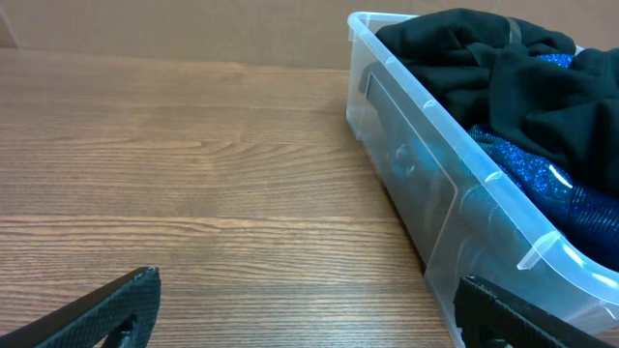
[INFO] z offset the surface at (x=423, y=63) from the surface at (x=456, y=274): 3.4 in
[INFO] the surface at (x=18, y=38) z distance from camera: 20.7 in
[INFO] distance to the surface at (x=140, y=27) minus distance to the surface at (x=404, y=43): 8.2 in
